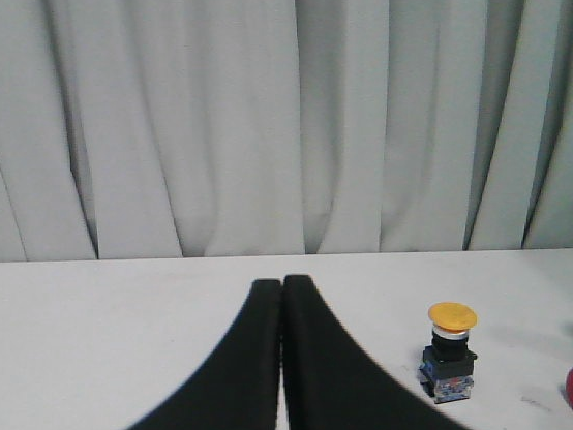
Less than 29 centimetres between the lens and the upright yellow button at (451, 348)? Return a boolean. False
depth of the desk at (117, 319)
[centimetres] 55.5 centimetres.
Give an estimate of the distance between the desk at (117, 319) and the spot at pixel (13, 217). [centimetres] 21.9 centimetres.
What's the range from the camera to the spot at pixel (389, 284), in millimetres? 624 millimetres.
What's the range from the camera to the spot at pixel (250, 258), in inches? 27.2 inches.
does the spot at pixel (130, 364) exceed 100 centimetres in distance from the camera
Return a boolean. False
